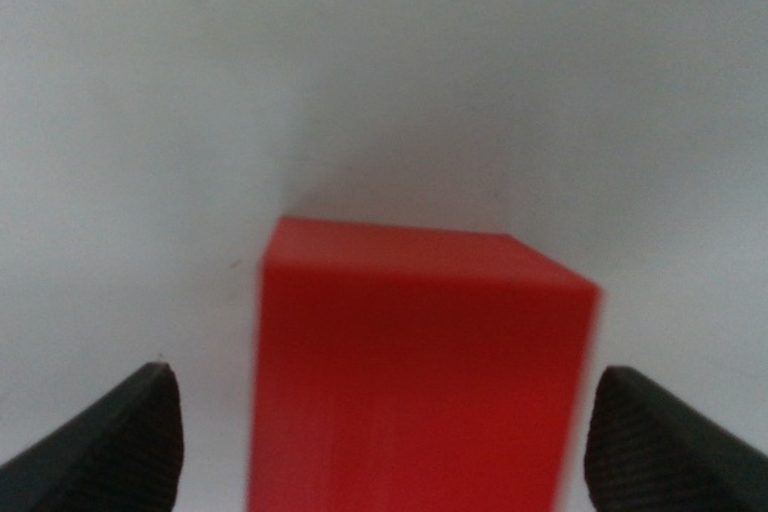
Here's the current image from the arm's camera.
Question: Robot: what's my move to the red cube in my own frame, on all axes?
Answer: 0.7 cm to the right; 1.8 cm up; 0.4 cm forward

